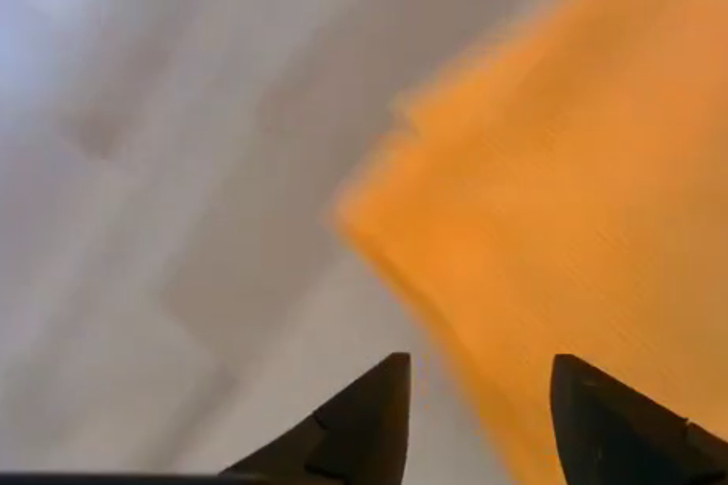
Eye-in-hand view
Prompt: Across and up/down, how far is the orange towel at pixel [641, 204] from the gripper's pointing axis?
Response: 4.8 cm to the right, then 2.9 cm up

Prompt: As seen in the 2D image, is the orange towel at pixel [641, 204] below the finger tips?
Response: no

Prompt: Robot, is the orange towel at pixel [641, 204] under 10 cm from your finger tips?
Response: yes

